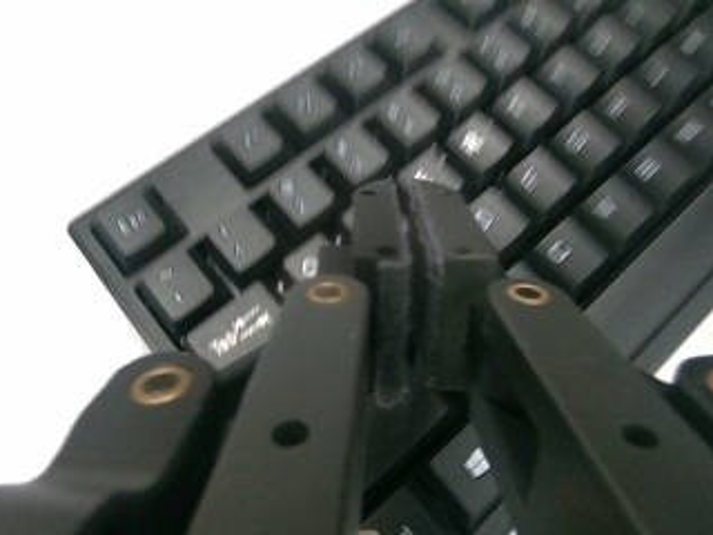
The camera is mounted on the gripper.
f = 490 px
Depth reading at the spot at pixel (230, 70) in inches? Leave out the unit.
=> 6.6
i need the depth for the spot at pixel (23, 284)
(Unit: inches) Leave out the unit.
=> 5.5
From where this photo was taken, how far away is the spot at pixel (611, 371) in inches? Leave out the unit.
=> 2.3
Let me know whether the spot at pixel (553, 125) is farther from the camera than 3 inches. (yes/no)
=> Yes.
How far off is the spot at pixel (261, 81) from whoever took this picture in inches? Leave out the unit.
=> 6.5
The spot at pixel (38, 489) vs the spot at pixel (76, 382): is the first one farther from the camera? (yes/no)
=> No.
